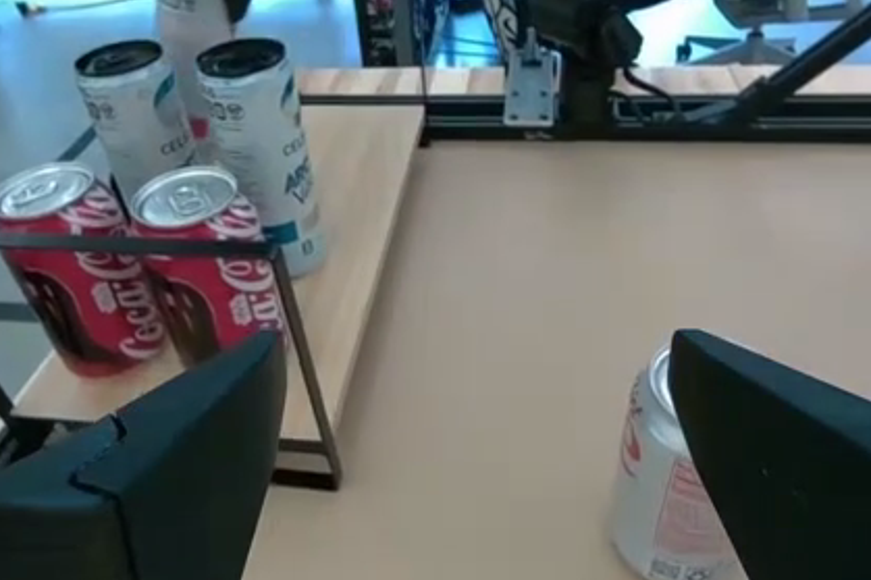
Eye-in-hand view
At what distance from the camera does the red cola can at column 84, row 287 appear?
~372 millimetres
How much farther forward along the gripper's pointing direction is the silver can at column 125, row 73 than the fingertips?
~319 millimetres
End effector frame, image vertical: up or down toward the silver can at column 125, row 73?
up
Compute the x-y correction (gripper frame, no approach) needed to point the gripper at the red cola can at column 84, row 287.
left 196 millimetres / down 95 millimetres
